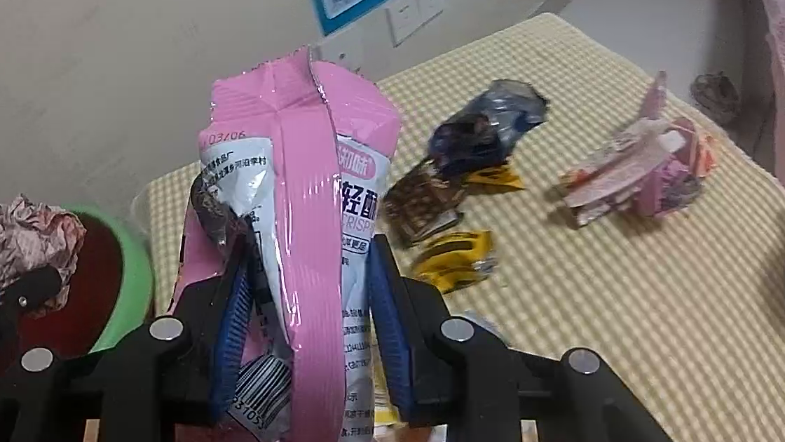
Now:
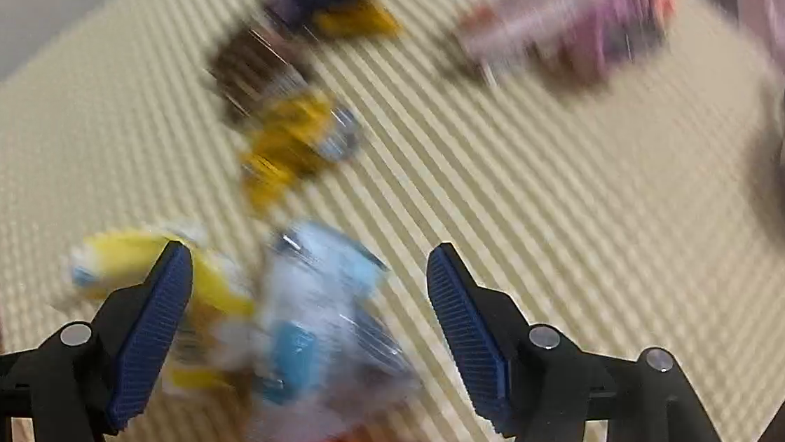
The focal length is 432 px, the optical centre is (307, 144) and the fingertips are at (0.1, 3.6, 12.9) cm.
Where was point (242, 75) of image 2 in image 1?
[413, 211]
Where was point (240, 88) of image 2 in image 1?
[410, 220]
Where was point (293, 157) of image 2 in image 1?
[450, 274]
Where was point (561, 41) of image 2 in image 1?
[631, 193]
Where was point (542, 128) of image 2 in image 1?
[615, 257]
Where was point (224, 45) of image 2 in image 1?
[401, 186]
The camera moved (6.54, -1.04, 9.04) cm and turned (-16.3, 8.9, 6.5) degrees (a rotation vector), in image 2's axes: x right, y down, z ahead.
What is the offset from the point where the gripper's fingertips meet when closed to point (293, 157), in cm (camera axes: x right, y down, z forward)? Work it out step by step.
In image 1: (450, 274)
Lens distortion: too large to triangulate
Depth by eye ≈ 20.5 cm
Right of the camera = (x - centre x) · depth / focal length = (293 - 307) · 20.5 / 432 = -0.7 cm
Down from the camera = (y - centre y) · depth / focal length = (157 - 144) · 20.5 / 432 = 0.6 cm
From the fingertips = (right, down, depth) - fingertips = (-0.7, 0.6, 20.5) - (0.1, 3.6, 12.9) = (-0.8, -3.0, 7.6) cm
Between the fingers? no
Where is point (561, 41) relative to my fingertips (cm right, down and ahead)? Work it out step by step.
In image 1: (631, 193)
Lens distortion: too large to triangulate
Depth by eye ≈ 20.4 cm
Right of the camera ≈ 14.0 cm
Down from the camera ≈ -5.7 cm
From the fingertips = (right, down, depth) - fingertips = (14.0, -5.7, 20.4) - (0.1, 3.6, 12.9) = (13.9, -9.3, 7.5) cm
Between the fingers? no
